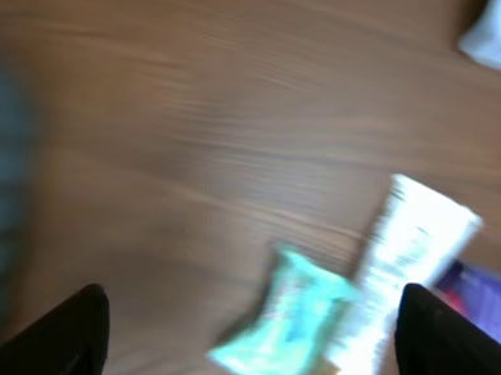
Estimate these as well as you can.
<question>After img = np.fliplr(img), which side of the white tube at <425, 227> is the green packet at <267, 355> on, right or left?</question>
<answer>Right</answer>
<question>With image x growing to the right, if the target is the white tube at <425, 227> and the gripper is at the green packet at <267, 355>, is the error (target x minus gripper x) negative or positive?</question>
<answer>Positive</answer>
